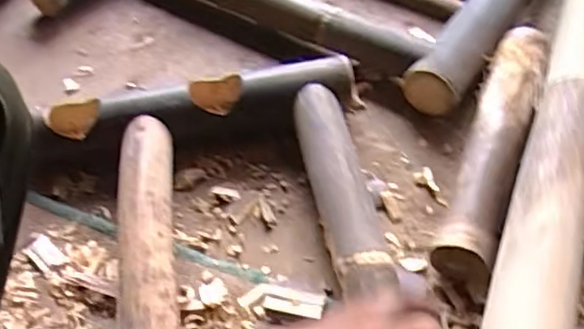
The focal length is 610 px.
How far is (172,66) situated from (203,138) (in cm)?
20.5

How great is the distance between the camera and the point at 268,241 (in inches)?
27.68

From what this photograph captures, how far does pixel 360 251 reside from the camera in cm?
60.6

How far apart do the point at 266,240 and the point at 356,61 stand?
0.302 meters

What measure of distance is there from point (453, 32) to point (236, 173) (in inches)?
14.57

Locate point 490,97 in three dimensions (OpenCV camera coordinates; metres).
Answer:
(0.251, -0.085, 0.763)

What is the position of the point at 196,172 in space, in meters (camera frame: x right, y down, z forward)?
(-0.119, 0.009, 0.762)

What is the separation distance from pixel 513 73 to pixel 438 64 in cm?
9.5

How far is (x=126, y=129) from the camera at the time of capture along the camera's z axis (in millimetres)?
726

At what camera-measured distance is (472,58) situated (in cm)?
82.0

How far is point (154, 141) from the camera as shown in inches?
28.41

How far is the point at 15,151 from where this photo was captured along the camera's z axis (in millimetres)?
365

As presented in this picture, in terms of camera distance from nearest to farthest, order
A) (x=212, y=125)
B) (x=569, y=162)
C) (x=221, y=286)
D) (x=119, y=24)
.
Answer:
(x=569, y=162) → (x=221, y=286) → (x=212, y=125) → (x=119, y=24)

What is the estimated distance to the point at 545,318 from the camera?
47.6 centimetres

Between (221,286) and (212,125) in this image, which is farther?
(212,125)

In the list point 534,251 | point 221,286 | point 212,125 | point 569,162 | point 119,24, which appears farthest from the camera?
point 119,24

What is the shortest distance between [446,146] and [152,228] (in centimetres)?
38.3

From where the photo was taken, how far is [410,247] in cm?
69.0

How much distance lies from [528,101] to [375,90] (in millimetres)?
212

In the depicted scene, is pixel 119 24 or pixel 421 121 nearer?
pixel 421 121

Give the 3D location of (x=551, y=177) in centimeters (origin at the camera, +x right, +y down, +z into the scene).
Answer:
(24.4, 1.2, 56.9)

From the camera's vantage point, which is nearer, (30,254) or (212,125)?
(30,254)

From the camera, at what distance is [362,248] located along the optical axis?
610 millimetres
